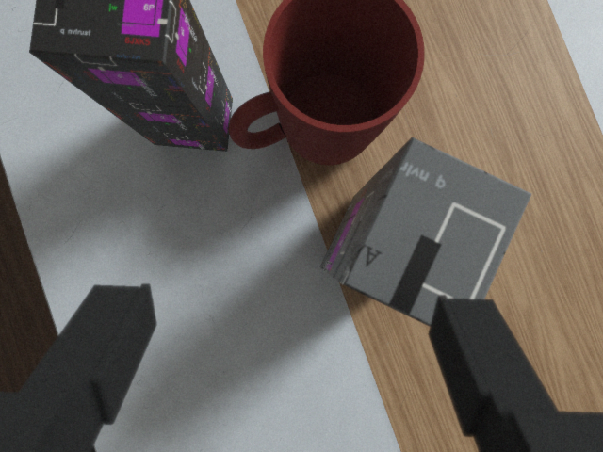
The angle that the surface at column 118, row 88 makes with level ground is 90 deg.
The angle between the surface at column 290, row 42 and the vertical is 3 deg.
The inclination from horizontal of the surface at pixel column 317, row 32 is 87 deg.
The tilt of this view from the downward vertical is 3 deg.
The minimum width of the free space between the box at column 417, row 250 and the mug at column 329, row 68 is 1.9 cm.
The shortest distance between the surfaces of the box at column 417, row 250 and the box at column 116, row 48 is 8.9 cm.
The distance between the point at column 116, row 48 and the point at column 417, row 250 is 12.7 cm.
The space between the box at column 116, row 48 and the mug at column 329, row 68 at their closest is 1.1 cm.
